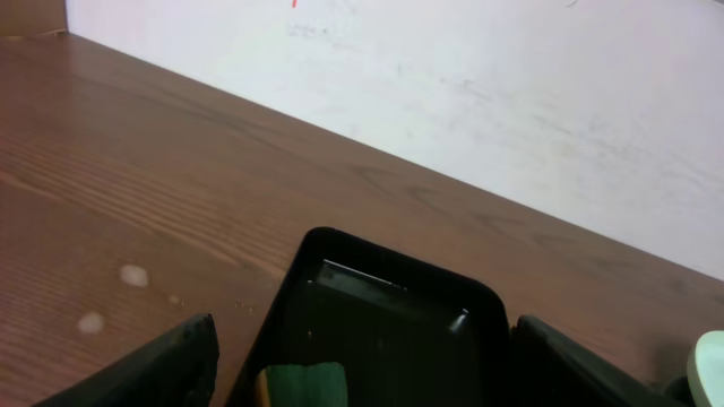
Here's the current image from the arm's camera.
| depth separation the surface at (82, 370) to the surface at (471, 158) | 411mm. |
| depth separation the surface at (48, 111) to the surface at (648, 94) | 138mm. |
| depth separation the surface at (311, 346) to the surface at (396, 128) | 339mm. |
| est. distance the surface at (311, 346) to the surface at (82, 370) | 139mm. |
